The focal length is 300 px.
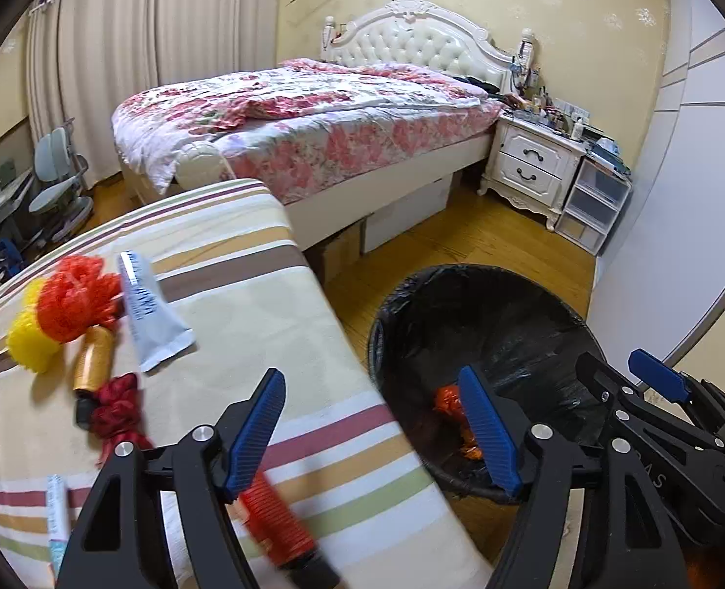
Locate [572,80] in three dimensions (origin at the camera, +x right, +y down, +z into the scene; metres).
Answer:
(1.321, -1.373, 1.170)

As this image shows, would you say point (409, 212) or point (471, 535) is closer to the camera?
point (471, 535)

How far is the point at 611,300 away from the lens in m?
0.81

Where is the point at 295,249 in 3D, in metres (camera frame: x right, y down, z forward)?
(-0.056, -0.038, 0.244)

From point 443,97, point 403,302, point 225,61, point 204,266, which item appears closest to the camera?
point 204,266

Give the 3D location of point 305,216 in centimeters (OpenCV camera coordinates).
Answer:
(-15.5, -21.2, 78.6)

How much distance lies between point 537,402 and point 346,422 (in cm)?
27.4

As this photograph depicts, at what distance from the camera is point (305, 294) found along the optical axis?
0.21 m

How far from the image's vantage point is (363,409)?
153 millimetres

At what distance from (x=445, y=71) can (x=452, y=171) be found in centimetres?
104.3

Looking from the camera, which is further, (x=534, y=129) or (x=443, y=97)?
(x=534, y=129)

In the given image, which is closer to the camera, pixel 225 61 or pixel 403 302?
pixel 403 302

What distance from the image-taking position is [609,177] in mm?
1122

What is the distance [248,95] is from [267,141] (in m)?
0.48

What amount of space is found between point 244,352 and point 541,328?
33.9cm

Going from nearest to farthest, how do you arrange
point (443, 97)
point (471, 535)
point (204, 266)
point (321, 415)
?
point (321, 415) < point (204, 266) < point (471, 535) < point (443, 97)

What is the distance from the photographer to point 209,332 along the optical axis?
176mm

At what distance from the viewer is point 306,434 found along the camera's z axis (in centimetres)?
13.9

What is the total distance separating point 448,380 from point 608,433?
0.30 m

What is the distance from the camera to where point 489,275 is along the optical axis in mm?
346

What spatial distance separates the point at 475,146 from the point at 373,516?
1.67 meters

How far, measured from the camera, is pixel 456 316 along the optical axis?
37.4 centimetres

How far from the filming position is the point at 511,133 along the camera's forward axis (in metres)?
1.34
